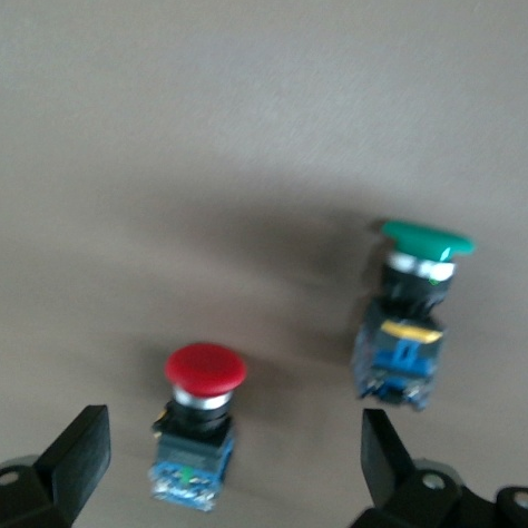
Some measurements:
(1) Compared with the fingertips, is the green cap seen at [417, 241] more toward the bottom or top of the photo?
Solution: top
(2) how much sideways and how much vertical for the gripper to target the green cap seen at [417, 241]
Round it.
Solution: right: 3in; up: 3in
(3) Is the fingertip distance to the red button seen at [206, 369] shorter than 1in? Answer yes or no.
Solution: no
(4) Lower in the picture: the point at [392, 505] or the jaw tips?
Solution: the point at [392, 505]
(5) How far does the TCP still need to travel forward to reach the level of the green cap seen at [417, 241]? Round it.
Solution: approx. 1in
